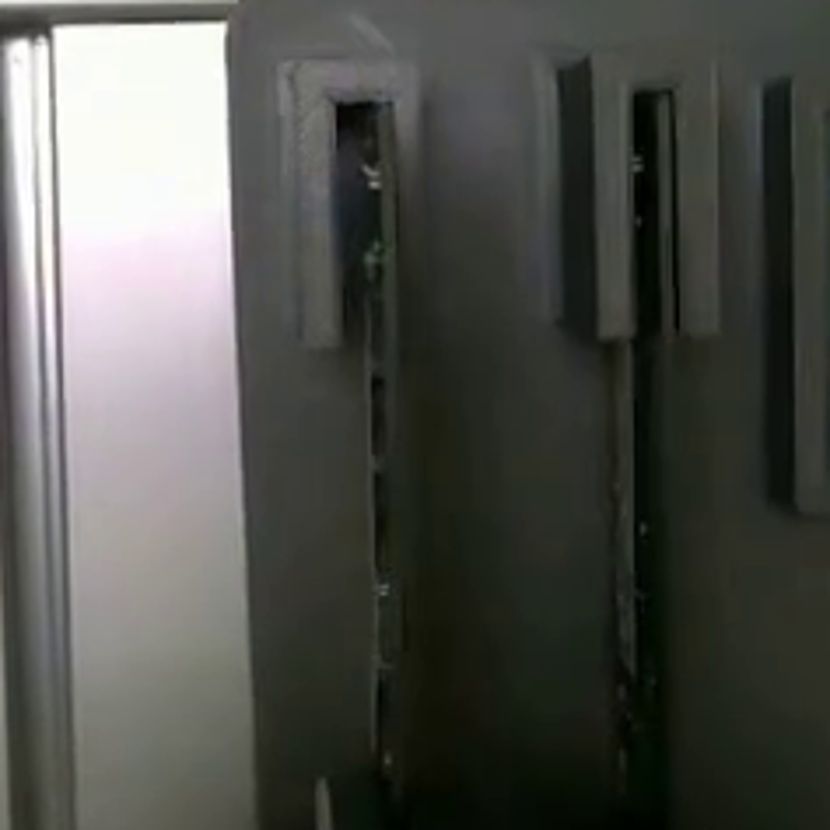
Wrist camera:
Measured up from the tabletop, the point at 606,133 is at 0.022 m.
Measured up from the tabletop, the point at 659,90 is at 0.024 m.
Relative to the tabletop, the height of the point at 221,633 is 0.000 m.
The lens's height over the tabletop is 0.198 m.
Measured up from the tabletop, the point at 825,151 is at 0.016 m.
